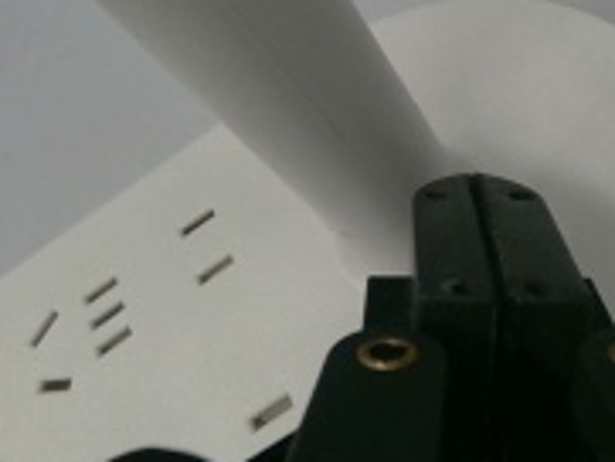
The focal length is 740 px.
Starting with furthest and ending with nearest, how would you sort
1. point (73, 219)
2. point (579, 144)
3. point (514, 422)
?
point (73, 219)
point (579, 144)
point (514, 422)

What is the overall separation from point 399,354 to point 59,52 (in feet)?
0.761

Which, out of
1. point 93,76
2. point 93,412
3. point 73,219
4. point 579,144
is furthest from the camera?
point 93,76

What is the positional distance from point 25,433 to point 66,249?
39 mm

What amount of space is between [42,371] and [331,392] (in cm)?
10.8

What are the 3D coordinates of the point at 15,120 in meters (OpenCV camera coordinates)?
(-0.097, -0.038, 0.259)

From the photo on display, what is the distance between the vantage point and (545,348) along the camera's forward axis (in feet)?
0.233

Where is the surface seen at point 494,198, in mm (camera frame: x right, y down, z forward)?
(24, -4, 91)

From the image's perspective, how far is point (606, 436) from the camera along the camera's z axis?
0.060 metres

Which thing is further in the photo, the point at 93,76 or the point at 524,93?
the point at 93,76

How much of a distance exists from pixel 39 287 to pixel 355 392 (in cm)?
12.1

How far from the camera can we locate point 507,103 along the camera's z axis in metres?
0.131

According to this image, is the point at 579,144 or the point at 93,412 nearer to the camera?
the point at 579,144

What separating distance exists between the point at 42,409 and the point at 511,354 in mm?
108

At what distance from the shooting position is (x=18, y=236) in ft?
0.754

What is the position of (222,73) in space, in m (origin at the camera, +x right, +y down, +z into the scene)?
(-0.009, -0.018, 0.083)

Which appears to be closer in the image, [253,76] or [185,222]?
[253,76]

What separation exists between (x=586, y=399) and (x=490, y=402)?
1.2 centimetres

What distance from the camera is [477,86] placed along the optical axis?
136 millimetres

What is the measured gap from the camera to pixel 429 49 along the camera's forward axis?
0.484ft

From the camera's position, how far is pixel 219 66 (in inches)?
3.23

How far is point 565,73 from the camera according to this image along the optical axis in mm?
129

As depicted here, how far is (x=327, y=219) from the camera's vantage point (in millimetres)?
96
